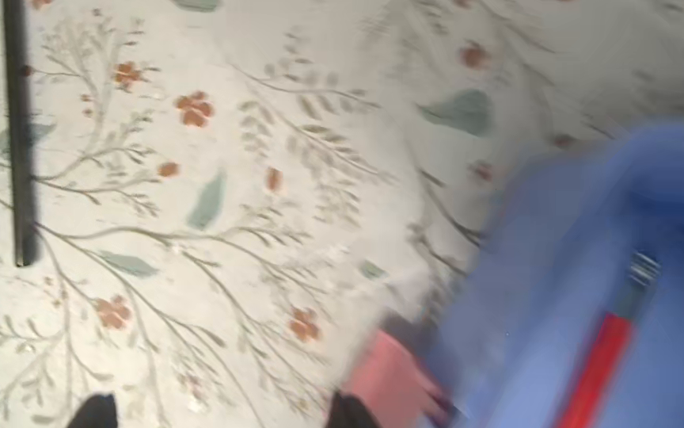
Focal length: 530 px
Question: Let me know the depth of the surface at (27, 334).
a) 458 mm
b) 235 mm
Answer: b

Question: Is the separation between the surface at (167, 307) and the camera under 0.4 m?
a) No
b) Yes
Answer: b

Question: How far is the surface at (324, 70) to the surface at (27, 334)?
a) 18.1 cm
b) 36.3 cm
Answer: a

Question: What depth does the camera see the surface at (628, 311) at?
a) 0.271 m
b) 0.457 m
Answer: a

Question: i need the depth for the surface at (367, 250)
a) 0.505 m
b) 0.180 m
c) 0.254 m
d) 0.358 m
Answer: c

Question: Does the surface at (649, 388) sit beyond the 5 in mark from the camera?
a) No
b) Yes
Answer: b

